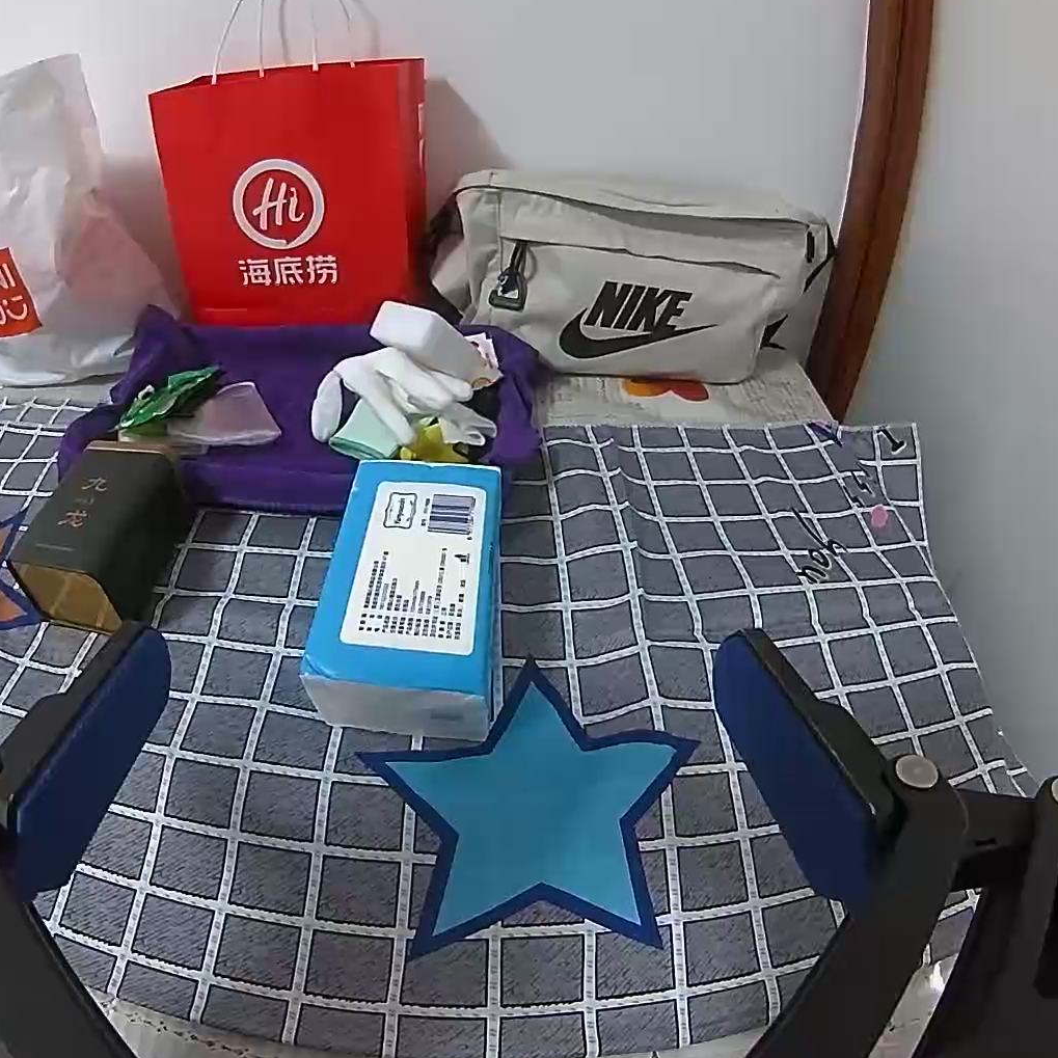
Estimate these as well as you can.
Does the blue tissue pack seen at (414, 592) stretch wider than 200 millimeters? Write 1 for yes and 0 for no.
0
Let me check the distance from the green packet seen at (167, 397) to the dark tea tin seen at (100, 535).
I get 182 millimeters.
